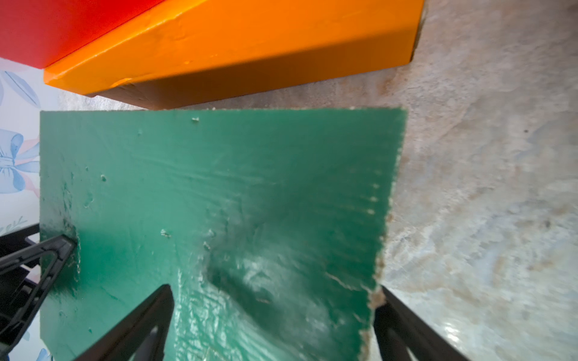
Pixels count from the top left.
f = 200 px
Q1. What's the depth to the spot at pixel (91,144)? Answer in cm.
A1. The depth is 17.0 cm.

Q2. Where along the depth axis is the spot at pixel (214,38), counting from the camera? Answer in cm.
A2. The depth is 13.4 cm.

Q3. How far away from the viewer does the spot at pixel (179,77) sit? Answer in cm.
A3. About 19.1 cm.

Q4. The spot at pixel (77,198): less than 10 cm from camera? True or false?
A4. false

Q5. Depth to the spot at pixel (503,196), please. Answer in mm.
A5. 136 mm from the camera.

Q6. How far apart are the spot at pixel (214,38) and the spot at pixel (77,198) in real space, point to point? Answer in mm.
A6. It comes to 178 mm.

